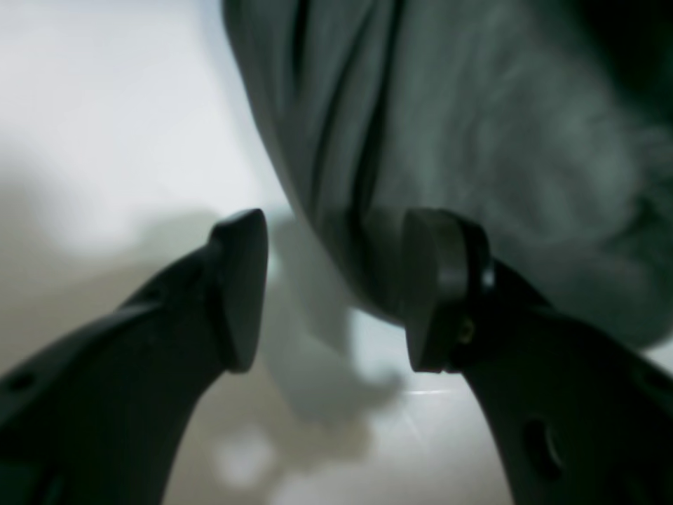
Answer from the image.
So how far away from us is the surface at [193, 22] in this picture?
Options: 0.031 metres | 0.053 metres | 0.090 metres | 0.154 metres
0.154 metres
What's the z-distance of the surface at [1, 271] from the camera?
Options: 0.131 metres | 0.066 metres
0.131 metres
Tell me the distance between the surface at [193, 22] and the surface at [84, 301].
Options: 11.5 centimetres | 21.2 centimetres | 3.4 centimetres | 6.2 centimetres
11.5 centimetres
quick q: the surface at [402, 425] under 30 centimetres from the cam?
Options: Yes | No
Yes
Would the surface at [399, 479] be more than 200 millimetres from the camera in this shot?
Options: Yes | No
No
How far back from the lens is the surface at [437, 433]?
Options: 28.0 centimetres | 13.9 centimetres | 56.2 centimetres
13.9 centimetres
